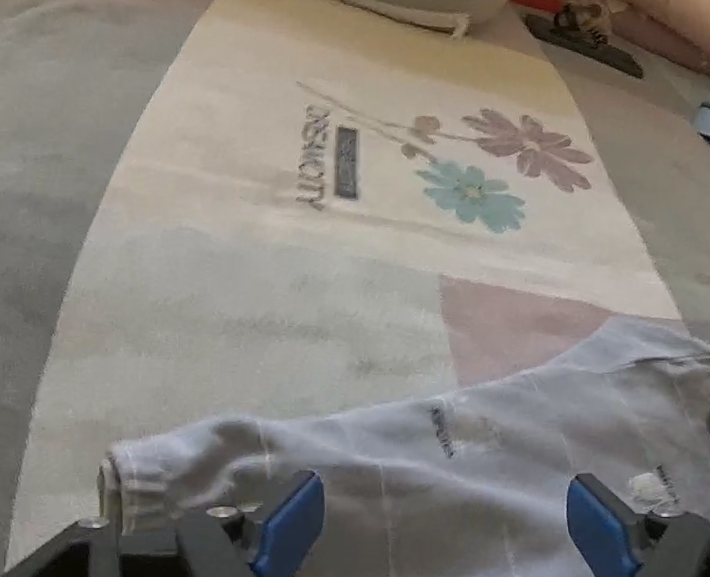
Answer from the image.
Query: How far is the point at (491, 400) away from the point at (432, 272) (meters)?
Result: approx. 0.087 m
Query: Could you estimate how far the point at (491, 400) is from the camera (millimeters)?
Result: approx. 231 mm
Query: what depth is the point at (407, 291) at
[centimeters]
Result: approx. 28.2 cm
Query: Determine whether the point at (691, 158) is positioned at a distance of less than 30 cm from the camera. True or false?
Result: false
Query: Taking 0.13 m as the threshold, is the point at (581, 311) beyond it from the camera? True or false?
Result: true
